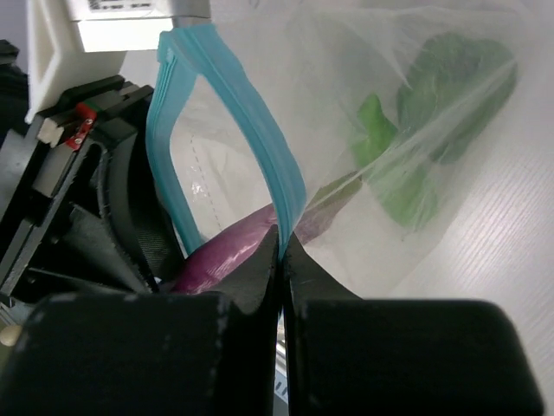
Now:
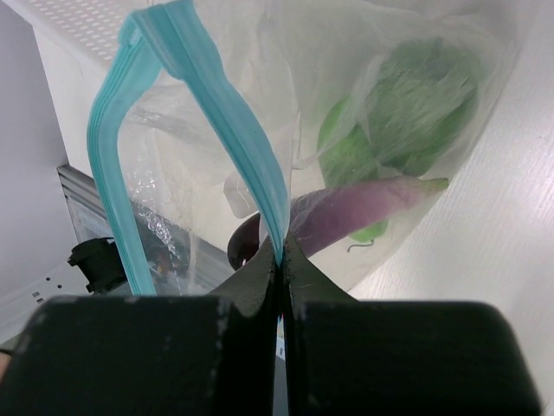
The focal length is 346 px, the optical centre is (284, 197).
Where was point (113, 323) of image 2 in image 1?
on the gripper
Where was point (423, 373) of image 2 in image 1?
on the gripper
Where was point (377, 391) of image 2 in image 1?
on the gripper
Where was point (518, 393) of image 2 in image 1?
on the gripper
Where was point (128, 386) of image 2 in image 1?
on the gripper
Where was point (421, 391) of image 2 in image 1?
on the gripper
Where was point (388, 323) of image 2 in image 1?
on the gripper
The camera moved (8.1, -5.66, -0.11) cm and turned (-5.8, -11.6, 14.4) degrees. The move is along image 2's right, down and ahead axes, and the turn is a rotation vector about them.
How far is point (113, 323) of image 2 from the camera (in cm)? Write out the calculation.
In image 1: it moves with the camera, so can't triangulate
Depth ≈ 3.5 cm
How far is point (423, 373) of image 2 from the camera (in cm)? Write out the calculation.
In image 1: it moves with the camera, so can't triangulate
Depth ≈ 3.2 cm
